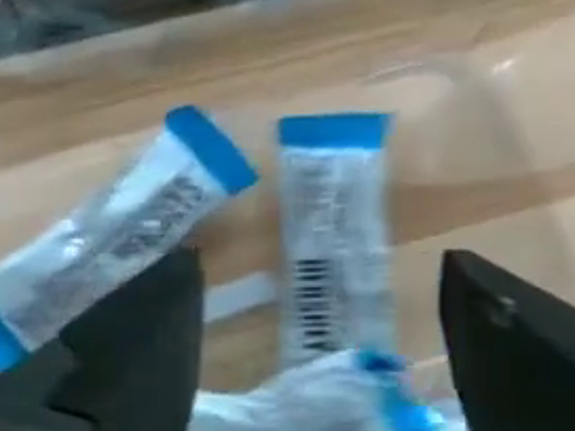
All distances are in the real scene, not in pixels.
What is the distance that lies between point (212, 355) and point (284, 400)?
3.4 cm

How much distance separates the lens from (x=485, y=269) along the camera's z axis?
0.325ft

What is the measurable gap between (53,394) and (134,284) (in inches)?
1.10

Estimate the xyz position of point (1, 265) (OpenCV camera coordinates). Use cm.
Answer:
(-7.9, 1.3, 18.7)

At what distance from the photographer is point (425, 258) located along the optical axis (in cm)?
22.1

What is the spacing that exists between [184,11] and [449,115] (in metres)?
0.096

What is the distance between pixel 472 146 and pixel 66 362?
185 mm

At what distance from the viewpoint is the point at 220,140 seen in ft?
0.672

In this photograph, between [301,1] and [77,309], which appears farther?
[301,1]

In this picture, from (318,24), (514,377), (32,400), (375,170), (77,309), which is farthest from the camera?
(318,24)

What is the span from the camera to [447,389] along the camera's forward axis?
214 millimetres

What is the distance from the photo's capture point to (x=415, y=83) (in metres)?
0.232

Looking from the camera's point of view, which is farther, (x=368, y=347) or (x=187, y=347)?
(x=368, y=347)

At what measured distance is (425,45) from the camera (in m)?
0.235

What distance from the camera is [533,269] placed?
0.224 m

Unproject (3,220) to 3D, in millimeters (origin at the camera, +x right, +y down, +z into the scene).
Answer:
(-89, 1, 211)

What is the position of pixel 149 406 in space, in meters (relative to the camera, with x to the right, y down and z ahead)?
(-0.015, 0.020, 0.075)

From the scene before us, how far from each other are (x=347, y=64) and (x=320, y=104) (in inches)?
0.69

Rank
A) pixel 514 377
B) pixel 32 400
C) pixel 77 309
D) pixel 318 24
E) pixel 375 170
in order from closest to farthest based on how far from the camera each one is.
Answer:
pixel 32 400 < pixel 514 377 < pixel 77 309 < pixel 375 170 < pixel 318 24

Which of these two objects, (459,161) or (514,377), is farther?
(459,161)

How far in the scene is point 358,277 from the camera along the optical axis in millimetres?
200

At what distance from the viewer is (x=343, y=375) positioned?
0.191m

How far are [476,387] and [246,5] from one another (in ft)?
0.565
